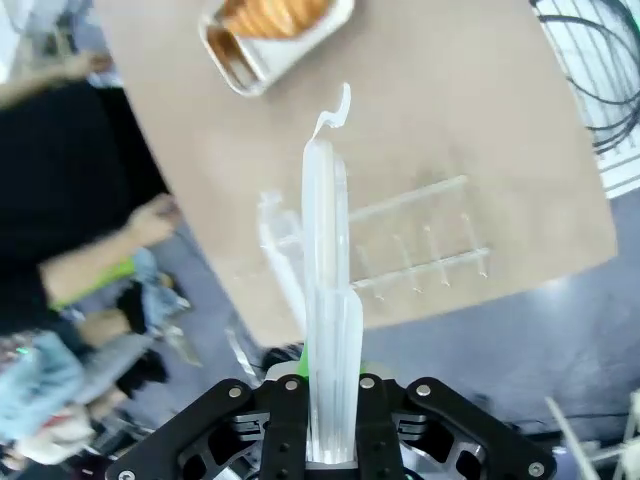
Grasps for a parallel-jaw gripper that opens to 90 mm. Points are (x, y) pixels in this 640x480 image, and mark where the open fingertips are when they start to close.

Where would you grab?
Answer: [[314, 121], [359, 107]]

